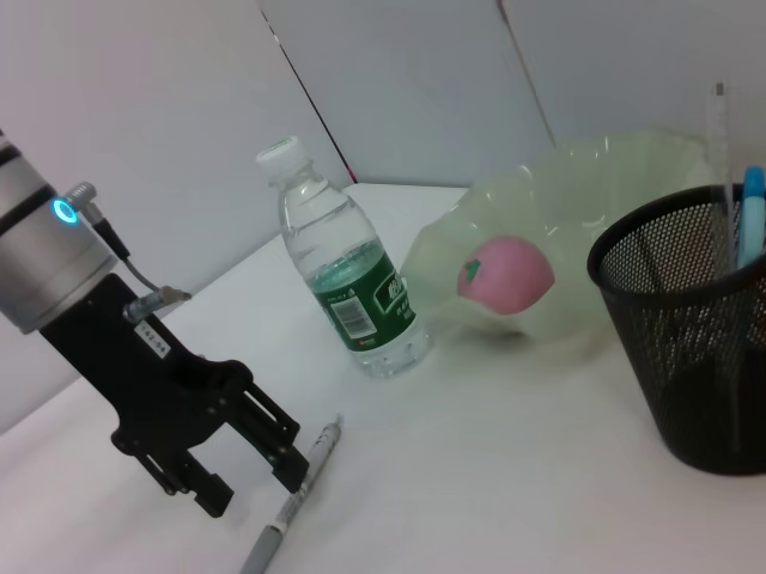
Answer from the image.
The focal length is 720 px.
In this image, is the bottle at (345,275) narrower than 4.3 centimeters?
Answer: no
Length of the bottle at (345,275) (longest side)? No need to be exact.
Answer: 18 centimeters
The bottle at (345,275) is how far from the camera? No need to be exact.
Answer: 48 centimeters
